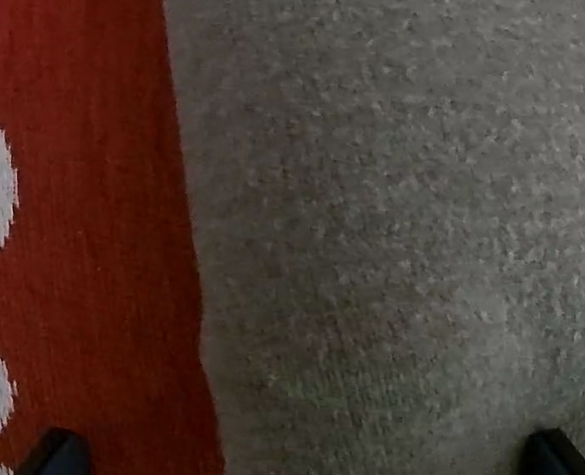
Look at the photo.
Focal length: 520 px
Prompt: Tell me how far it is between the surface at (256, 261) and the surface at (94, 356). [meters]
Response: About 0.057 meters.

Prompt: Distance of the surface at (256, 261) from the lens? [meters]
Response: About 0.091 meters.

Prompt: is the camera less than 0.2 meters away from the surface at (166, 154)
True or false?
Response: True.

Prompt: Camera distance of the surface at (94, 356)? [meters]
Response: About 0.120 meters.

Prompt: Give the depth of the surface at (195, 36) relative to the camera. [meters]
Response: About 0.099 meters.

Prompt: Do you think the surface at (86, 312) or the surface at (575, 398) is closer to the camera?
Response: The surface at (575, 398).

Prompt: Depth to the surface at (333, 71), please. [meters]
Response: About 0.094 meters.

